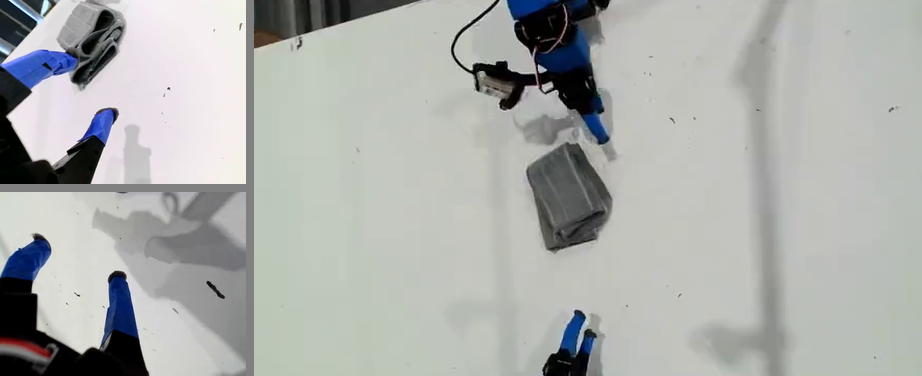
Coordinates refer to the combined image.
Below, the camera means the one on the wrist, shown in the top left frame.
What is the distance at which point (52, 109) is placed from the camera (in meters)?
0.241

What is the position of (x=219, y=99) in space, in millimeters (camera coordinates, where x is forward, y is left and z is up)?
(135, -74, -6)

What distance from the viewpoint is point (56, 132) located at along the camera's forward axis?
0.717 ft

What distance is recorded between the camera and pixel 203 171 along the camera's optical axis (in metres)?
0.121

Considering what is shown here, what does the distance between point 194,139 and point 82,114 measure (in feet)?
0.417

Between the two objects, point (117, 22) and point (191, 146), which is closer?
point (191, 146)

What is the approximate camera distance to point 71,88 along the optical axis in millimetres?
236

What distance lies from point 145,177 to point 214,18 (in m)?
0.157

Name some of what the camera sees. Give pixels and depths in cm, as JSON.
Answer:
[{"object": "towel", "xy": [90, 34], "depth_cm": 20.0}]

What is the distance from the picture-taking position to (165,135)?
146 millimetres

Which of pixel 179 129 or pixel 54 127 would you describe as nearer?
pixel 179 129

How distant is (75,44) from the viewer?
20.6 centimetres

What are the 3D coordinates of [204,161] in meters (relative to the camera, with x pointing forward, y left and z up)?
(0.124, -0.057, -0.049)

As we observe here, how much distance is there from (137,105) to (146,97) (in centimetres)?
1.2

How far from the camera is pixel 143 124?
163 mm

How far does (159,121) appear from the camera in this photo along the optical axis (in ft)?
0.506

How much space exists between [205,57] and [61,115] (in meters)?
0.179
